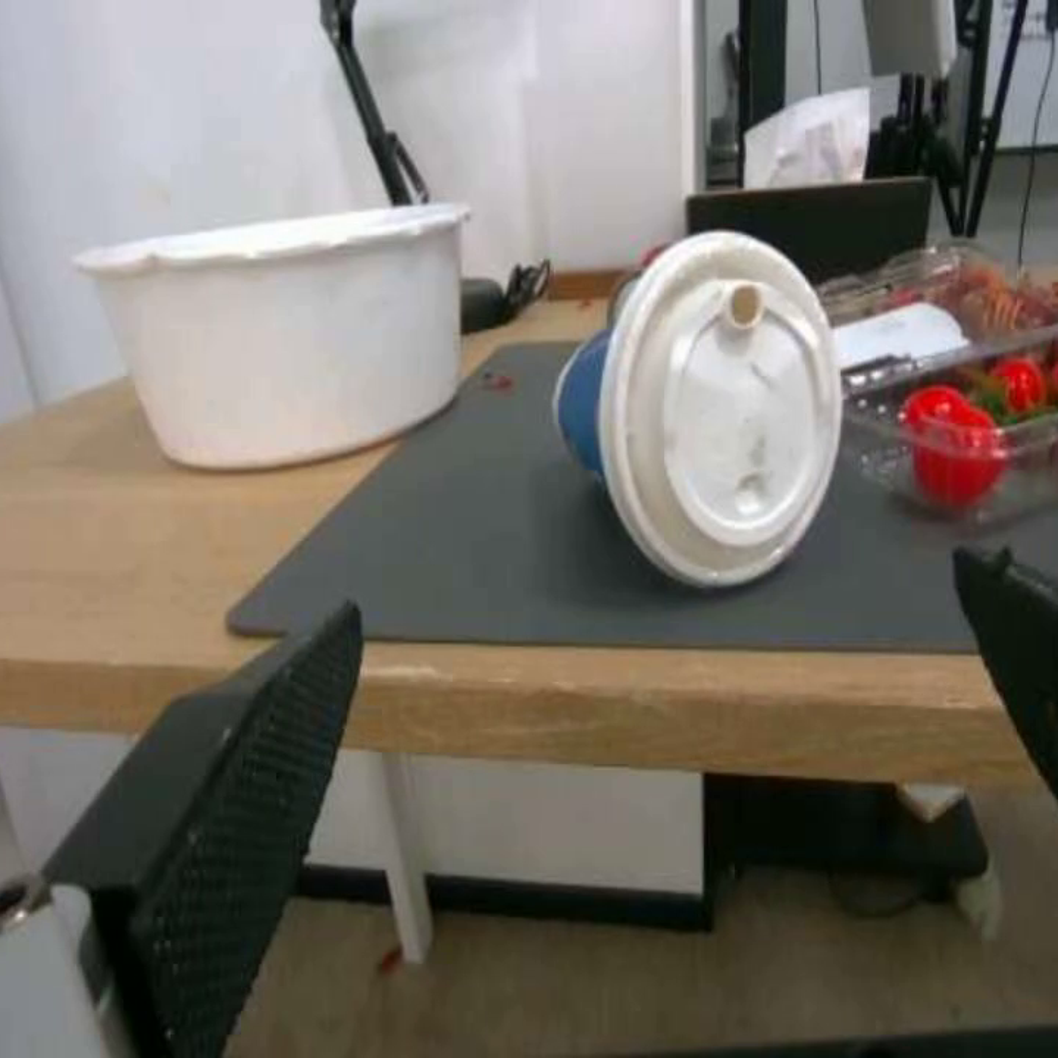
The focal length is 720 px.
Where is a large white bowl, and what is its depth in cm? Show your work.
Position in the image: (282, 343)
Edge pixels: (128, 364), (458, 317)
Size in the image = sqrt((458 - 128)^2 + (364 - 317)^2) = 333 px
Physical size ≈ 17.9 cm
Distance = focal length * physical size / size in the image = 720 * 17.9 / 333 = 38.7 cm
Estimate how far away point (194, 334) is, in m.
0.359
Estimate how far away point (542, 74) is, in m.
0.732
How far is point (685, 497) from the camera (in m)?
0.225
